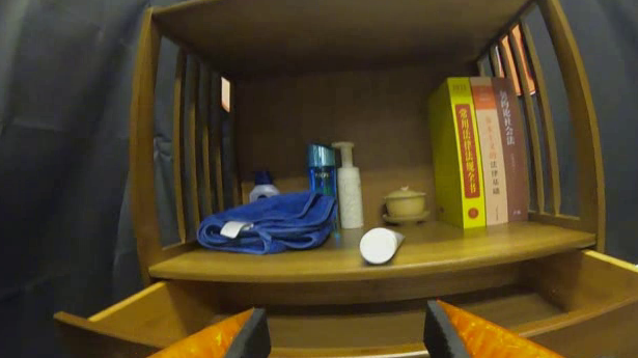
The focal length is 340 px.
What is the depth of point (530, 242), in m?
0.371
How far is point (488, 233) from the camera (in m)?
0.449
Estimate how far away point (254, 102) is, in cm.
74.3
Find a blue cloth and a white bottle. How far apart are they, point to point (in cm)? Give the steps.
Blue cloth: at (287, 218), depth ~ 47.0 cm
White bottle: at (348, 174), depth ~ 64.9 cm
Difference across the image ~ 11.2 cm
Depth difference = 64.9 - 47.0 = 17.9 cm
Distance = sqrt(difference across the image**2 + depth difference**2) = sqrt(11.2**2 + 17.9**2) = 21.1 cm
